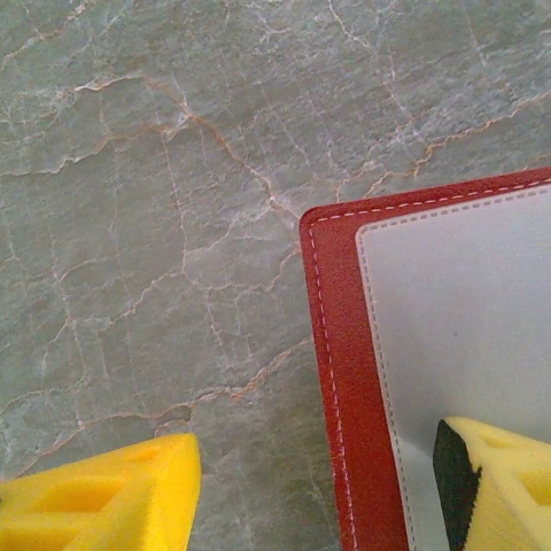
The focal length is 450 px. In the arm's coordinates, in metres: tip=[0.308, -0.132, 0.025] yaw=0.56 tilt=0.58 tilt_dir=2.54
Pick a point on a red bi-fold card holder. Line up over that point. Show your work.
Red bi-fold card holder: pixel (514, 301)
Where the gripper would land: (326, 432)
Gap right in the image ≈ 0.041 m
Gap up in the image ≈ 0.029 m
Image right, in the arm's axes = (cos(yaw), sin(yaw)) = (cos(0.56), sin(0.56)) = (0.847, 0.531)
Image up, in the arm's axes = (-sin(yaw), cos(yaw)) = (-0.531, 0.847)
Move = gap right × image right + gap up × image up = 0.041 × (0.847, 0.531) + 0.029 × (-0.531, 0.847) = (0.019, 0.046) m
Goal = tip + move = (0.308, -0.132) + (0.019, 0.046) = (0.327, -0.086) m
Distance to move = √(0.019² + 0.046²) = 0.050 m
Lined up before moving (within 0.02 m)? 0.050 ≥ 0.02, so no
